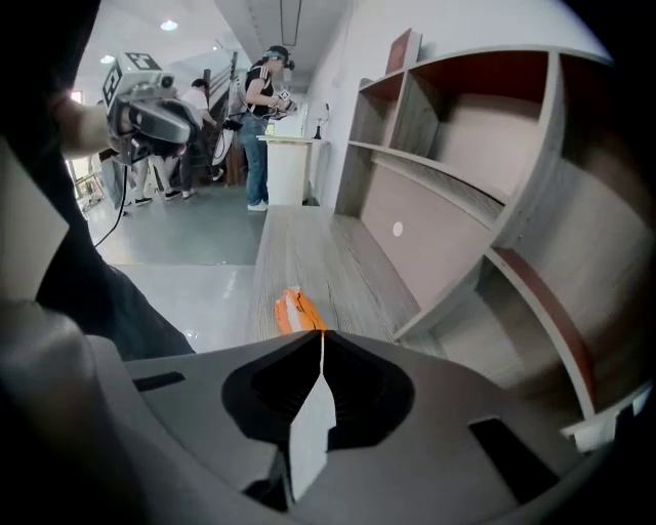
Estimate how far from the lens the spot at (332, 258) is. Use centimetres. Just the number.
50.1
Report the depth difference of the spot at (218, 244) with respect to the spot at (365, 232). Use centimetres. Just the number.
49.4
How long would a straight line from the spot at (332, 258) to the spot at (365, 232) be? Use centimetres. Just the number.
26.0
